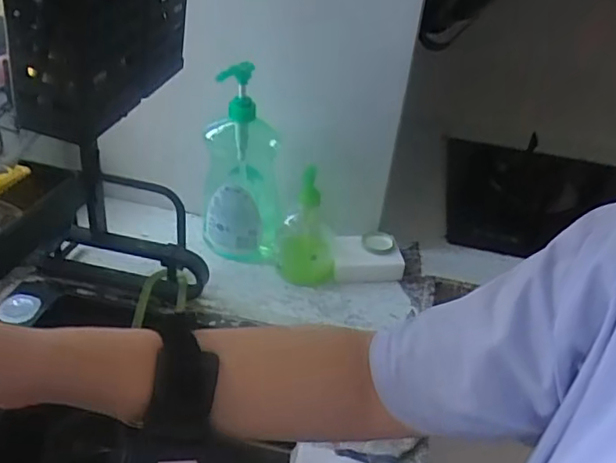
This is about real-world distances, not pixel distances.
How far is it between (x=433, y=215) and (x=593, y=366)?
1.373 m

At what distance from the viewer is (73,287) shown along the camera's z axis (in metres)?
0.745

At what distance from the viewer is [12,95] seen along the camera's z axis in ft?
1.020

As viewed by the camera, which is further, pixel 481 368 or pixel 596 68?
pixel 596 68

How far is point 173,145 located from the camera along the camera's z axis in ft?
2.809

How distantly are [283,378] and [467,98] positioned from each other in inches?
46.79

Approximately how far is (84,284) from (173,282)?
119mm

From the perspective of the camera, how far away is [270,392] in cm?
34.8

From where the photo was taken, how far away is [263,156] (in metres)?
0.780

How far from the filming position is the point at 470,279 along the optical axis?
2.725 feet

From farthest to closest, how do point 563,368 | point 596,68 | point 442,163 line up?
point 442,163 > point 596,68 > point 563,368

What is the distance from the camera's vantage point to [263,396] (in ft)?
1.138

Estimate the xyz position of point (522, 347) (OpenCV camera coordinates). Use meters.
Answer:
(0.109, 0.059, 0.283)

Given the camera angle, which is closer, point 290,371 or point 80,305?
point 290,371

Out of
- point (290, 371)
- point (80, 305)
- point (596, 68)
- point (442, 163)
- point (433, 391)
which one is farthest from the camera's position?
point (442, 163)

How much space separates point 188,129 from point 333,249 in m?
0.275

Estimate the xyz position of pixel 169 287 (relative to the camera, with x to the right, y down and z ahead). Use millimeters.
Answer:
(-186, 75, 748)

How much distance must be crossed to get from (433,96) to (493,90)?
25.8cm

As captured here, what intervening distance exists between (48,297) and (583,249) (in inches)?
26.32

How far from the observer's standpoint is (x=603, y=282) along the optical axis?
0.256 metres

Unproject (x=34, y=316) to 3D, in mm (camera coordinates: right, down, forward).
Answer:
(-349, 108, 711)

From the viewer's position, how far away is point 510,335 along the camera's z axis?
0.933ft
